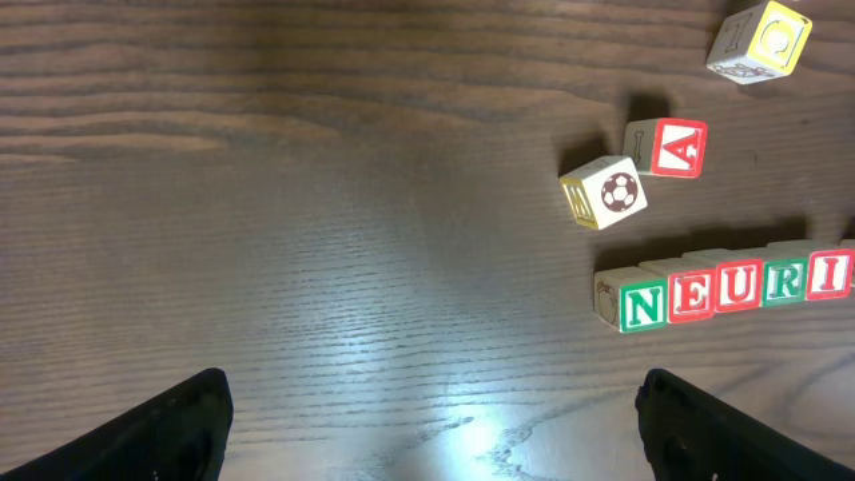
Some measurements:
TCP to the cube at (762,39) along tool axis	0.18 meters
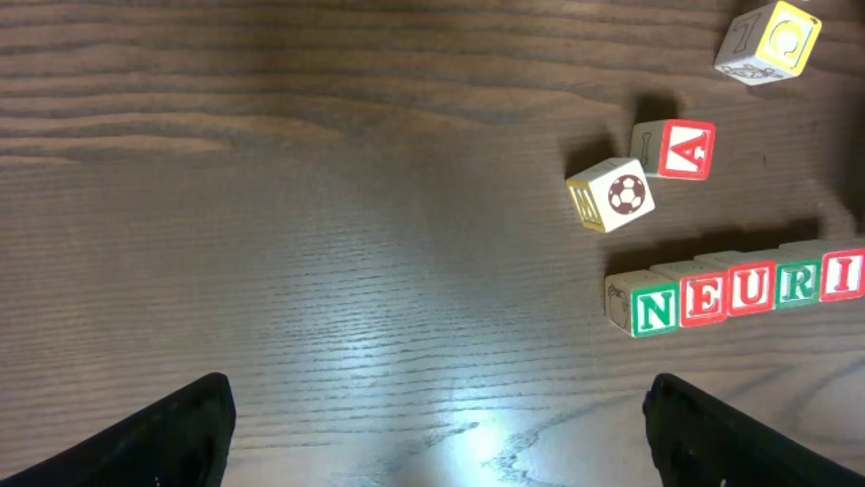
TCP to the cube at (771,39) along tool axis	0.18 meters
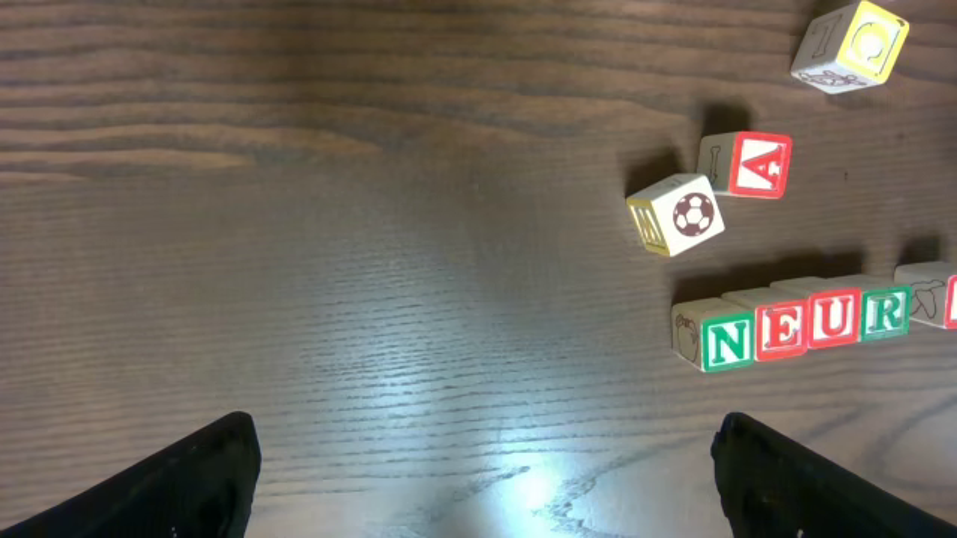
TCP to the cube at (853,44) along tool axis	0.18 meters
